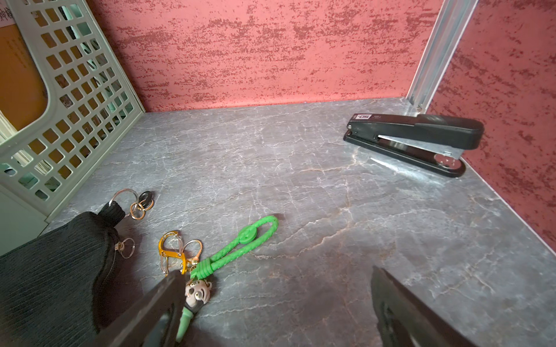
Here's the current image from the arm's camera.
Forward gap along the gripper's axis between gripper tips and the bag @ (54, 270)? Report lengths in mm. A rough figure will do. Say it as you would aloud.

Forty-eight millimetres.

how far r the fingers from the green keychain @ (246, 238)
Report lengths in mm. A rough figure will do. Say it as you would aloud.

One hundred twelve millimetres.

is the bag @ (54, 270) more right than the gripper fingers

No.

